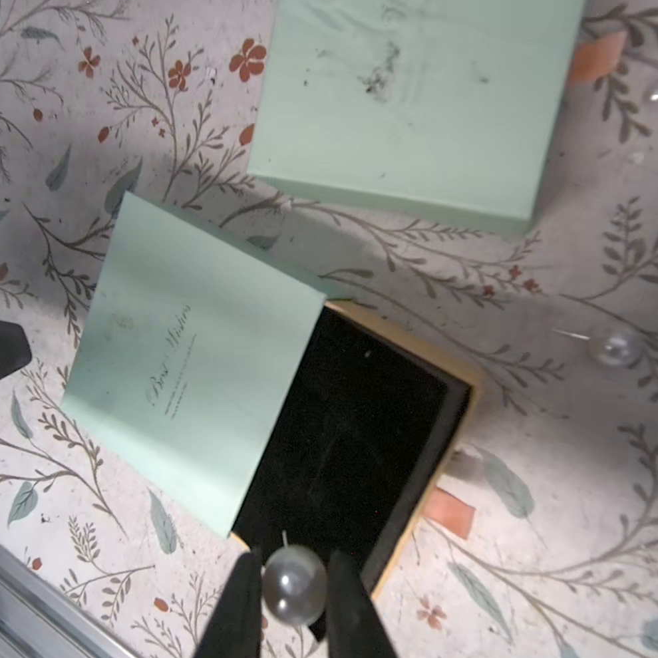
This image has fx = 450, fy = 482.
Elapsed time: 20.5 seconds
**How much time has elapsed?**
20.5 seconds have elapsed.

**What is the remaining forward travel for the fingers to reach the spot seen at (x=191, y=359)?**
~0.080m

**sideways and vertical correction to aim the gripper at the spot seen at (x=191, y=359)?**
Left: 0.041m, then up: 0.003m

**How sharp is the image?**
Slightly soft and grainy

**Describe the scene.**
A gripper holds a pearl-like ball with a thin metal post over an open mint green box with a black interior. Another mint green box sits nearby, and a similar pearl piece lies to the right. Everything rests on a pale surface patterned with leaves and small reddish flowers.

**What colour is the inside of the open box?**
The inside of the open box is black.

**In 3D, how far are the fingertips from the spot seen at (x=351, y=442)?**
~0.052m

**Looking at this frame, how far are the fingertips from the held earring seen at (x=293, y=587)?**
~0.012m

